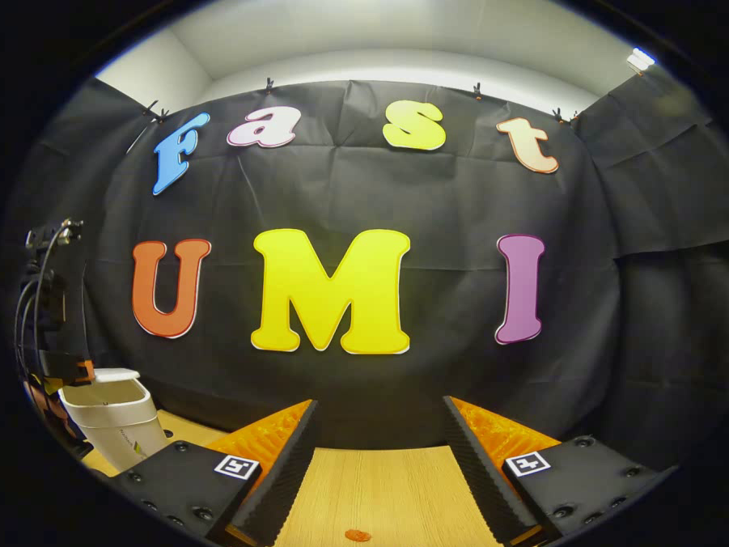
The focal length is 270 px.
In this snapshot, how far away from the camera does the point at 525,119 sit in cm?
60.8

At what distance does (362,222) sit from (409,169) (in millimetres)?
197

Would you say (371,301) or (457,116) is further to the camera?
(457,116)

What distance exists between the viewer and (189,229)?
20.76 inches

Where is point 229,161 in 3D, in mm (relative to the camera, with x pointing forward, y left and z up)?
(552, 359, 338)

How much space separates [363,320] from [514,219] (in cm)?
45.1

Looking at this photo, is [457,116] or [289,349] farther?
[457,116]

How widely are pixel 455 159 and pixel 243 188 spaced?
1.739 ft

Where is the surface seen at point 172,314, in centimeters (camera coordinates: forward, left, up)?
(50.3, 48.0, -10.5)

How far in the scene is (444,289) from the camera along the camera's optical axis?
51.5 cm

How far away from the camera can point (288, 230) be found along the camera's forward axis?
1.716 ft

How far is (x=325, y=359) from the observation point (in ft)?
1.65

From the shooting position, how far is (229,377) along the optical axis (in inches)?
20.12

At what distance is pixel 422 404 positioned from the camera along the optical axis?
1.681ft

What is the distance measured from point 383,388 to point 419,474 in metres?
0.29

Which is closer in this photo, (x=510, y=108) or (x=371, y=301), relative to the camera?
(x=371, y=301)

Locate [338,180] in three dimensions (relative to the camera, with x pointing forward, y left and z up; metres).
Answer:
(0.548, 0.061, 0.240)

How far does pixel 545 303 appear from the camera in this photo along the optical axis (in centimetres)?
51.4

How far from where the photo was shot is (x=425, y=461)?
48.2 cm

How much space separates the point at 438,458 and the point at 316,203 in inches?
30.75

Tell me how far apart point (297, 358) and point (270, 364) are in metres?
0.07
